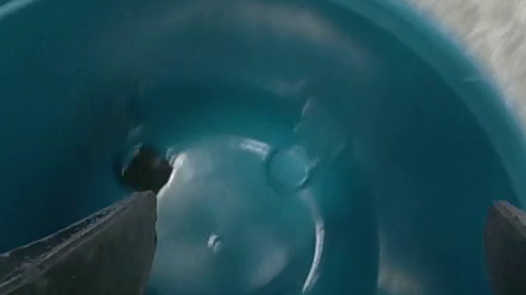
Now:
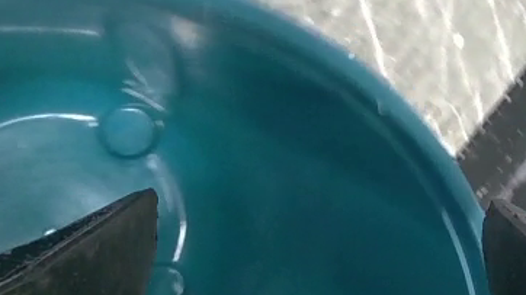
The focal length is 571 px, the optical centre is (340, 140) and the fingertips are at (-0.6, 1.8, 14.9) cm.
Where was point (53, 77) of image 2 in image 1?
[244, 107]
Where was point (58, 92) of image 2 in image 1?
[245, 122]
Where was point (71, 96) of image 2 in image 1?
[253, 128]
